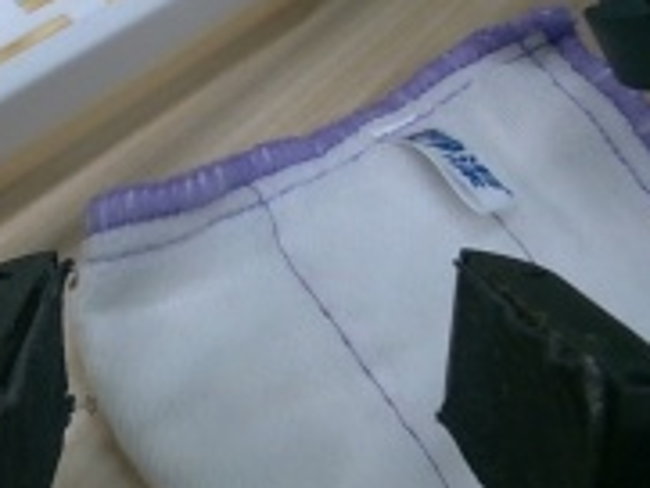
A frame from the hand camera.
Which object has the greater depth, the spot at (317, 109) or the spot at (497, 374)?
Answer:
The spot at (317, 109).
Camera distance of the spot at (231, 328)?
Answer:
14.4 cm.
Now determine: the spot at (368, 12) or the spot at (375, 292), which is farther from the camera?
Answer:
The spot at (368, 12).
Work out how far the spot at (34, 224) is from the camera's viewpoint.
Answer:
14.4 cm.
